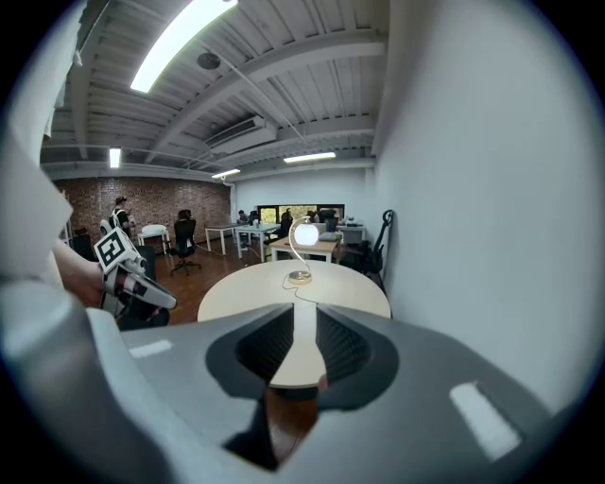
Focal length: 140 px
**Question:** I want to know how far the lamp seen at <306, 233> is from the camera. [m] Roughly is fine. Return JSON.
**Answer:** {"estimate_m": 0.77}

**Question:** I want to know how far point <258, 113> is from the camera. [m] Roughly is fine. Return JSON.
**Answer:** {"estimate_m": 2.02}

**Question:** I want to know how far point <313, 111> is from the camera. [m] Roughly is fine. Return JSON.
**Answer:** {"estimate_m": 2.10}

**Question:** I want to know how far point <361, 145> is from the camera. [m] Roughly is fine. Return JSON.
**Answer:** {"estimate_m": 3.38}

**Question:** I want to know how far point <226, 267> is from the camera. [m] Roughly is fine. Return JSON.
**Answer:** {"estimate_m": 2.90}

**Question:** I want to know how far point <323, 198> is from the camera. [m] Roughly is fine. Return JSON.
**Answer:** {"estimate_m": 4.51}

